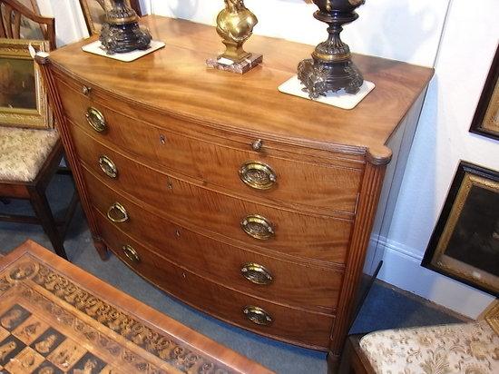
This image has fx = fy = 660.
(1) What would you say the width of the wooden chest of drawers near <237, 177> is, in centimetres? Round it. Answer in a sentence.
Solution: The wooden chest of drawers near <237, 177> is approximately 111 cm in width.
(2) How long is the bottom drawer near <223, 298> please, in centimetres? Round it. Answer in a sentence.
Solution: The estimated length of the bottom drawer near <223, 298> is 87 cm.
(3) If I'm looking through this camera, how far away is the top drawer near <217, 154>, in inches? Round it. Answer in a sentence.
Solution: The distance between the lens and the top drawer near <217, 154> is 74 in.
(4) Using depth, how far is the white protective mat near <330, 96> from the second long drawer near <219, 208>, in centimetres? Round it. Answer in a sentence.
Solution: The segment joining the white protective mat near <330, 96> and the second long drawer near <219, 208> has a length of 47 cm.
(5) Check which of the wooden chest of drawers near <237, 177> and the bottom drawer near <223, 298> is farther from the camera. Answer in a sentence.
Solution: Of the wooden chest of drawers near <237, 177> and the bottom drawer near <223, 298>, the one with the larger depth is the bottom drawer.
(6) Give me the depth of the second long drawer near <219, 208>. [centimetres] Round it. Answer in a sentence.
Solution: From where the picture was taken, the second long drawer near <219, 208> is about 201 cm away.
